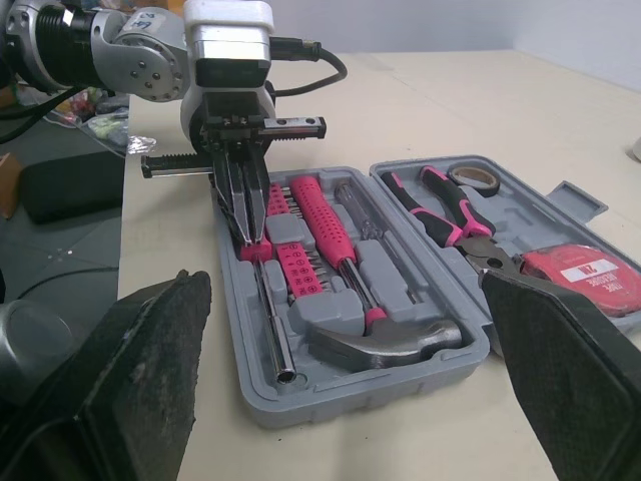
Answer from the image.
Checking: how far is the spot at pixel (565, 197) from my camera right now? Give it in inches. Its depth is about 11.9 in.
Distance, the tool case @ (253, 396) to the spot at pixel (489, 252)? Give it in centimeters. Somewhere around 17.4 cm.
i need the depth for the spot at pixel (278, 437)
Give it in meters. Maybe 0.163 m.
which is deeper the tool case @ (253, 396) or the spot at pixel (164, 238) The spot at pixel (164, 238), by depth.
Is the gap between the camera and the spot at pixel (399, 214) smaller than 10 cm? No
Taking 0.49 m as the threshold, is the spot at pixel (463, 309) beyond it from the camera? No
